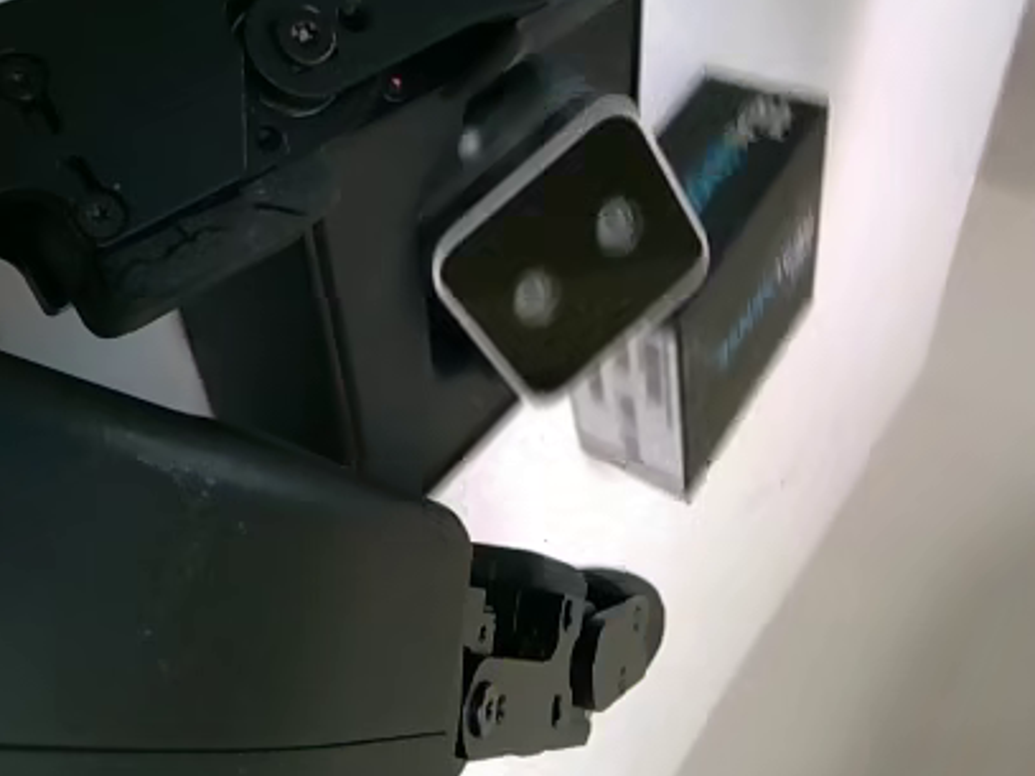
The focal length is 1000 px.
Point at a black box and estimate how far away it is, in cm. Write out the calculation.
Pixel: (654, 410)
Edge pixels: (647, 475), (776, 92)
Apparent span = √((776 - 647)² + (475 - 92)²) = 404 px
True span ≈ 12.2 cm
Depth = focal length × true span / apparent span = 1000 × 12.2 / 404 = 30.2 cm
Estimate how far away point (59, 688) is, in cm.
6.2
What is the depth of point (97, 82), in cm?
8.0
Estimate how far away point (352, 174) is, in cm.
13.3
